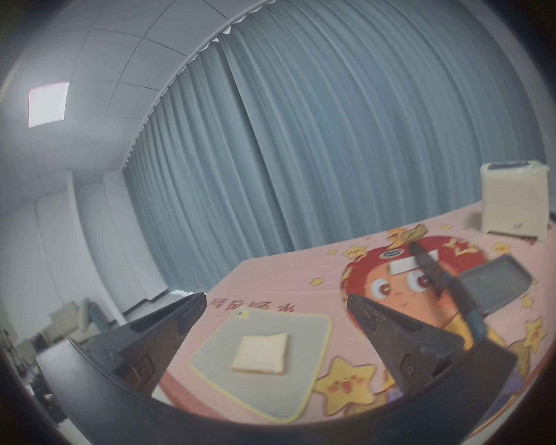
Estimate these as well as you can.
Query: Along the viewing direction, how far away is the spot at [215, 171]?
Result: 1.258 m
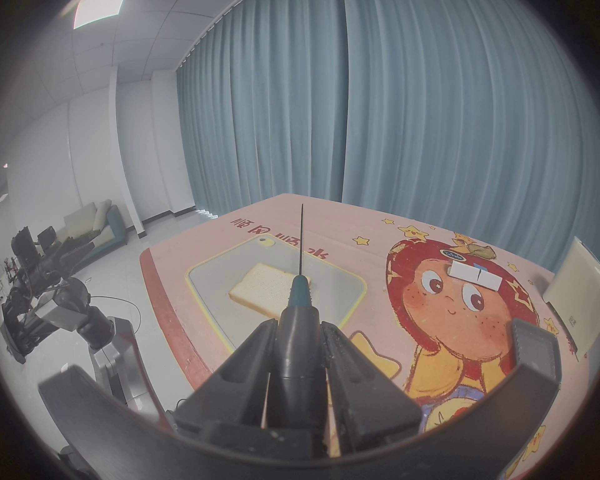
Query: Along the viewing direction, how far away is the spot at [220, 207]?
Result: 2.212 m
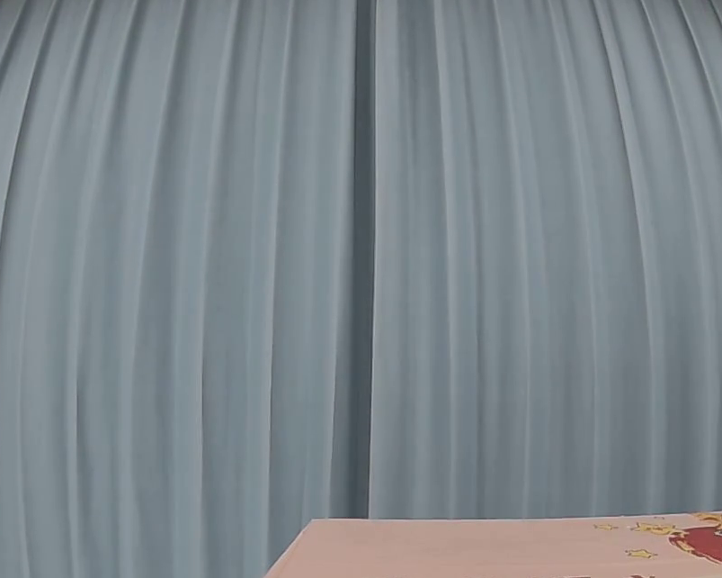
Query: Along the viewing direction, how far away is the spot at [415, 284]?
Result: 1.294 m
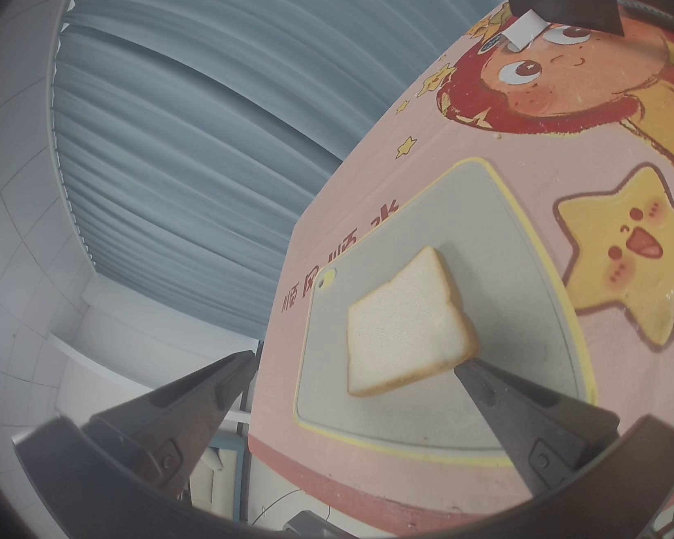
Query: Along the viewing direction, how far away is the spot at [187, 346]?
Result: 2.630 m
